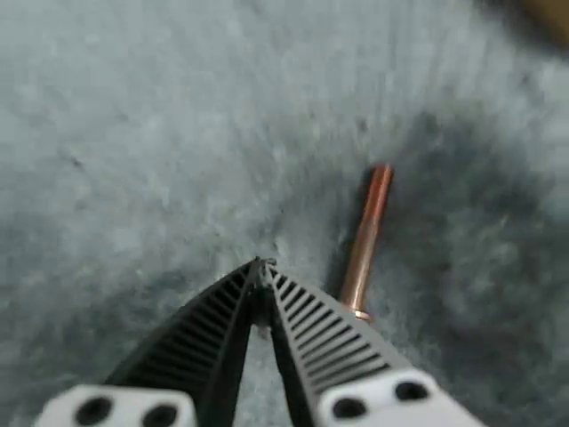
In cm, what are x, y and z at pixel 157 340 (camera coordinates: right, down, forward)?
(-2.9, 2.9, 9.1)

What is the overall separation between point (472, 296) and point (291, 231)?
0.257 feet

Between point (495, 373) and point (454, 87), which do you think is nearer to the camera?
point (495, 373)

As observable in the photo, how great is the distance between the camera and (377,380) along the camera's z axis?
76mm

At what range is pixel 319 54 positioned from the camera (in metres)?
0.198

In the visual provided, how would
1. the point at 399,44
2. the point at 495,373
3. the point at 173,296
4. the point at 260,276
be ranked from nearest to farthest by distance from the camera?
the point at 260,276 < the point at 495,373 < the point at 173,296 < the point at 399,44

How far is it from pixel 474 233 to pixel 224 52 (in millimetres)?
146

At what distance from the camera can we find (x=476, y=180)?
173 mm

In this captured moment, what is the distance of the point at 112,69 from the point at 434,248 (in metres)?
0.181

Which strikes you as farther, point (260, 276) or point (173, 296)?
point (173, 296)

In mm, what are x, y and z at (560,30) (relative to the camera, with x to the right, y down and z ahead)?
(129, -85, 185)

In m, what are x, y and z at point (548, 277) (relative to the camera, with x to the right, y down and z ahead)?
(0.105, 0.025, 0.160)

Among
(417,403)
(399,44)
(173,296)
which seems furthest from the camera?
(399,44)

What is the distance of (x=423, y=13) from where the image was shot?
198mm

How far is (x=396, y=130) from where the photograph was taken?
7.21 inches

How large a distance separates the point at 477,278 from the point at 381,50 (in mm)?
115

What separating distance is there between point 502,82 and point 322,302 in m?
0.145

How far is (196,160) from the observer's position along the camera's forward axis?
7.48 inches

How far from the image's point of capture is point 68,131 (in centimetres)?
20.2

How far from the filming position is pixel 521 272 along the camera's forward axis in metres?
0.162

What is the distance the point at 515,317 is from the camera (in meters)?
0.158

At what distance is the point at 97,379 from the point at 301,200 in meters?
0.116
